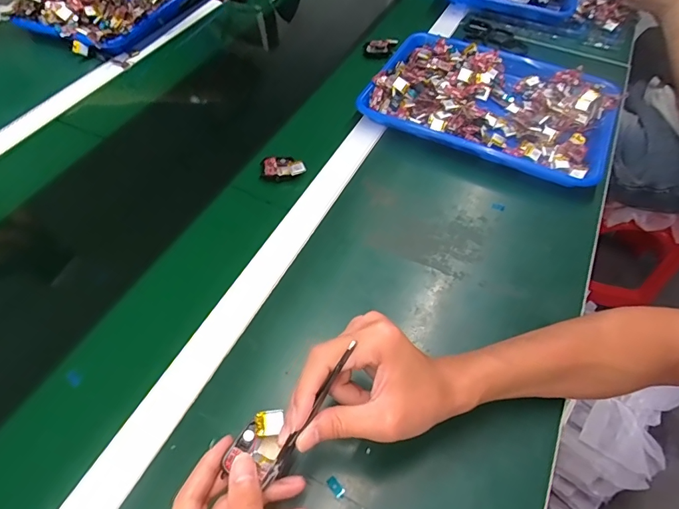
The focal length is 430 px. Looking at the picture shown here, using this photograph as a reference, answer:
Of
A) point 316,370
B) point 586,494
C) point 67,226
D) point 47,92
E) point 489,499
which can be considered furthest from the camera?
point 67,226

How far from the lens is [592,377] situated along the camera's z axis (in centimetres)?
36.0

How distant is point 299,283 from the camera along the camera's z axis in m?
0.46

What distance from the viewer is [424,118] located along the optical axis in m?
0.59

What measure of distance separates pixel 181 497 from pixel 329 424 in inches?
4.02

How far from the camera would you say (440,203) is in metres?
0.54

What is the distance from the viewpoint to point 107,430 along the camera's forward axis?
0.43 metres

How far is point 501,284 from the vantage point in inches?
18.15

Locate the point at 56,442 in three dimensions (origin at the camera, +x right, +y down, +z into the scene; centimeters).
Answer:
(-26.6, 17.7, 40.2)

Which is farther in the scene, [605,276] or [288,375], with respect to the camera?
[605,276]

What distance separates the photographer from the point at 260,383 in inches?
15.46

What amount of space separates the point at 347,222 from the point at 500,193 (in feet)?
0.70

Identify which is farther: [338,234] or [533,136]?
[533,136]

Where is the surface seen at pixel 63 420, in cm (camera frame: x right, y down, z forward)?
(-26.7, 16.1, 41.3)

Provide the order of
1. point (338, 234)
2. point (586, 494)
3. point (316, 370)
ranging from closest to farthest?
point (316, 370) < point (338, 234) < point (586, 494)

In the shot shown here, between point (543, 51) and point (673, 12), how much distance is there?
21.9 cm

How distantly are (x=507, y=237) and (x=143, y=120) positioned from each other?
80.9cm

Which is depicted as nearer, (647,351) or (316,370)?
(316,370)

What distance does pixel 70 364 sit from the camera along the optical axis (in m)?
0.43

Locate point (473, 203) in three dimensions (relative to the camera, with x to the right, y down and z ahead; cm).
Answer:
(16.5, -6.3, 52.5)

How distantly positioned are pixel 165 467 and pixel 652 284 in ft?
3.89

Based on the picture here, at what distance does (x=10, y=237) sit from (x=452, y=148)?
1006mm

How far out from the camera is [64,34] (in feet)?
2.28
